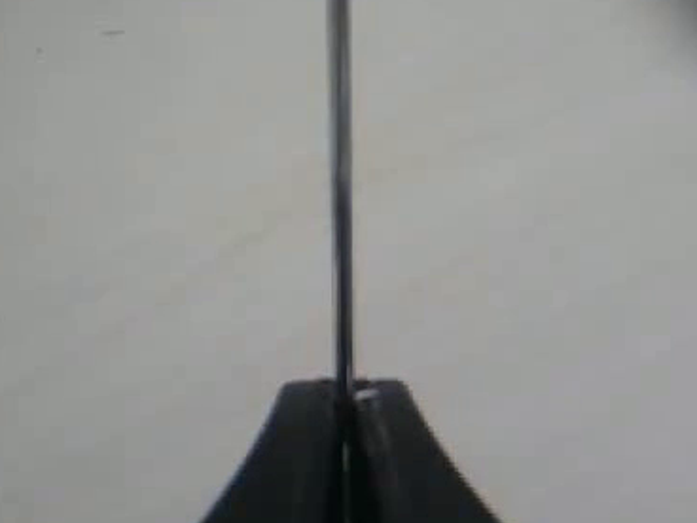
The camera is separated from the spot at pixel <391, 82> by 0.191 meters.
The distance between the camera and the spot at pixel <387, 133> comes out to 0.191 meters.
The camera is separated from the spot at pixel <281, 417> by 0.104 meters.
The camera sees the spot at pixel <694, 406> at a depth of 0.184 meters.
